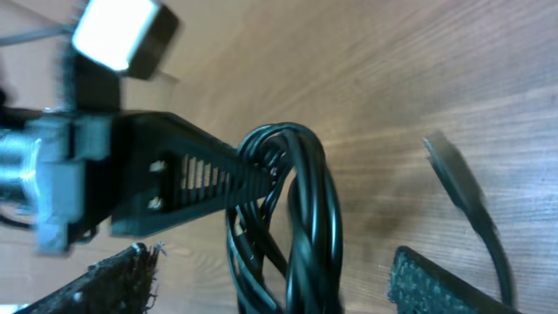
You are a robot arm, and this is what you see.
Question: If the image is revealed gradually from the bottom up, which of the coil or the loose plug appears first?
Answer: The coil.

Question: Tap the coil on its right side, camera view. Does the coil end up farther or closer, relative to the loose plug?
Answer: Farther.

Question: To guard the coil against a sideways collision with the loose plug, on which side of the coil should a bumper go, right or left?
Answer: Right.

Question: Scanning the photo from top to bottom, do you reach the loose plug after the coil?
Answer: No.

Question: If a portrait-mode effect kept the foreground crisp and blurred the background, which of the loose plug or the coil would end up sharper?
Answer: The coil.

